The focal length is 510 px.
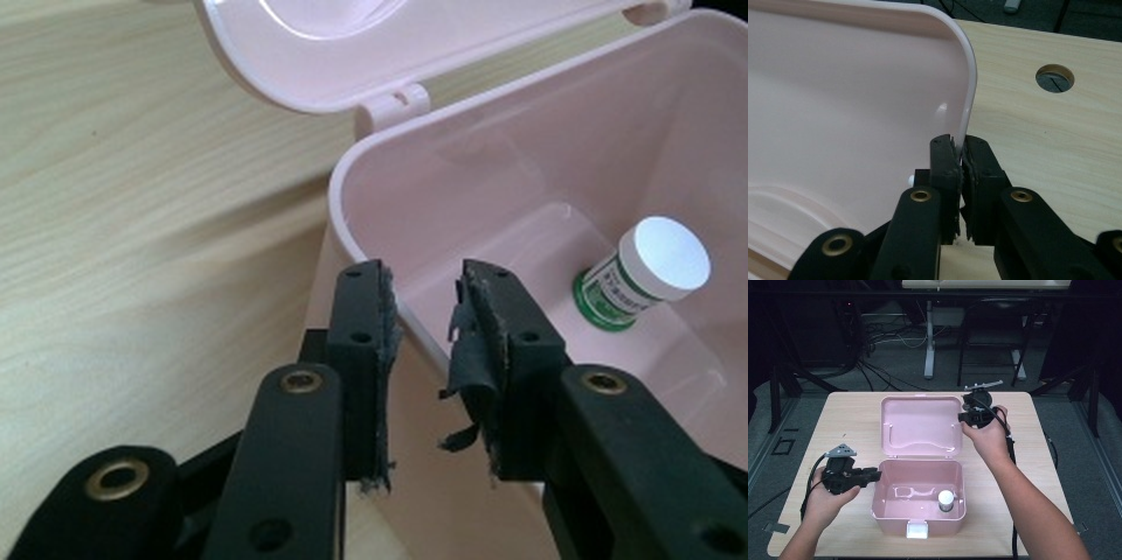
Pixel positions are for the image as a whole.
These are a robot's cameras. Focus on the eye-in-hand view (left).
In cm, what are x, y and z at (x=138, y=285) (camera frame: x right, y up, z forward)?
(-10.4, -0.3, 22.7)

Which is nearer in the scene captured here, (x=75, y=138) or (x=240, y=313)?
(x=240, y=313)

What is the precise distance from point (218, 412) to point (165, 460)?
0.513 feet

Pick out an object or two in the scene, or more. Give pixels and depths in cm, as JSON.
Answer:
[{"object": "bottle", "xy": [644, 274], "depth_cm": 23.1}]

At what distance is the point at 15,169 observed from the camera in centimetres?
24.0

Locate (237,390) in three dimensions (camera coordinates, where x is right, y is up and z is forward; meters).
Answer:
(-0.058, -0.047, 0.215)

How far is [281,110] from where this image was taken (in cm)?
29.8

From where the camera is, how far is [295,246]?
25.6 centimetres

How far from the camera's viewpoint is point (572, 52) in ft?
1.324

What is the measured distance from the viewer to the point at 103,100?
0.271 meters

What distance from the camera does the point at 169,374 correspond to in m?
0.211

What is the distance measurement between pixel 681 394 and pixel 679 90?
0.157 metres

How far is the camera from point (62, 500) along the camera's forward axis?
55 mm

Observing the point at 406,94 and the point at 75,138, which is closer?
the point at 406,94

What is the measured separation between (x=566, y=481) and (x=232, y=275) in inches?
7.70

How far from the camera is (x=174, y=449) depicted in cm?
19.9

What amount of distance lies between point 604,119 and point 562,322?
10.6 centimetres

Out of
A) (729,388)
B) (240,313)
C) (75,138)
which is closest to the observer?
(240,313)
